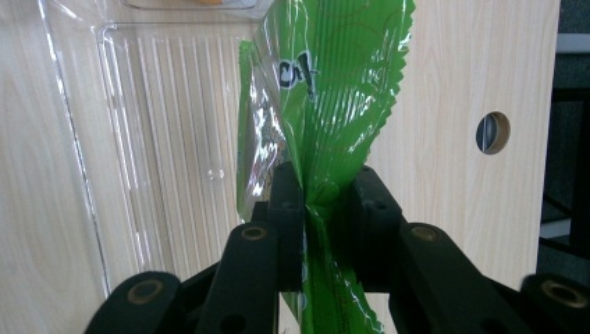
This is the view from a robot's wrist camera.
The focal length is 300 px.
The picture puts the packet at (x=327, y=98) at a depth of 0.083m.
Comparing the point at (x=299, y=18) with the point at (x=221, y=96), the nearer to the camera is the point at (x=299, y=18).
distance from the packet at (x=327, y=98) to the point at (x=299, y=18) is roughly 0.022m
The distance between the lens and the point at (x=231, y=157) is 0.272m.
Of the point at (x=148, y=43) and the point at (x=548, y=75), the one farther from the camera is the point at (x=548, y=75).
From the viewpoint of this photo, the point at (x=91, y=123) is 0.240m away.
